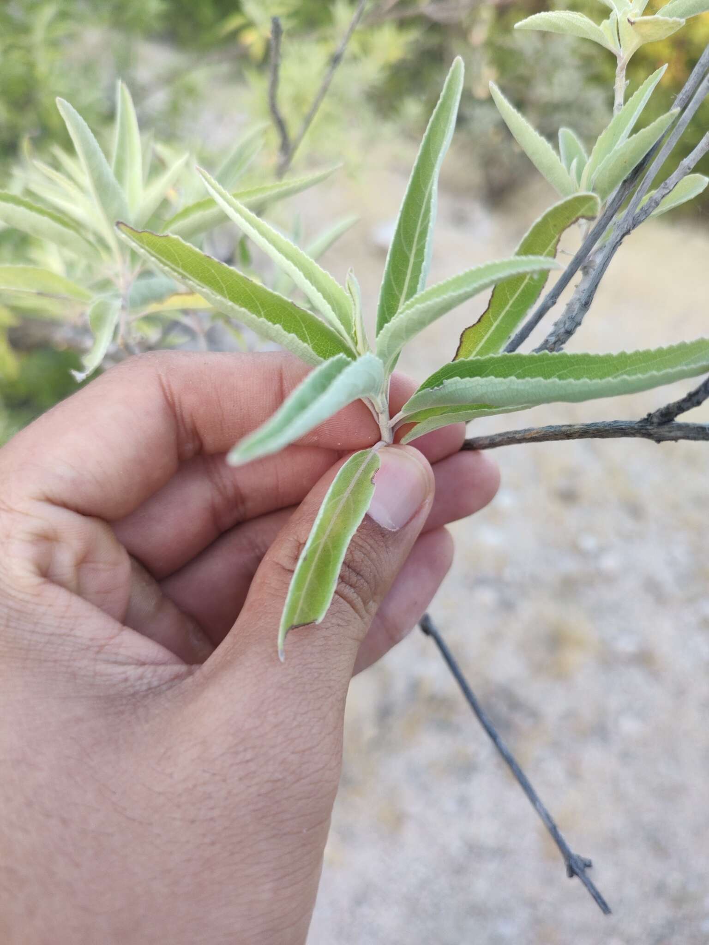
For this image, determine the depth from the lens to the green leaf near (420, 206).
20.3 cm
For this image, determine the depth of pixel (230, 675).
21.9 cm
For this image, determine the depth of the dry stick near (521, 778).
24.9 cm
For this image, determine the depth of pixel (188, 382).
27.1 cm
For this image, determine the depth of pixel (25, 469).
24.2 cm
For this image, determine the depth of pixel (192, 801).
21.0 cm
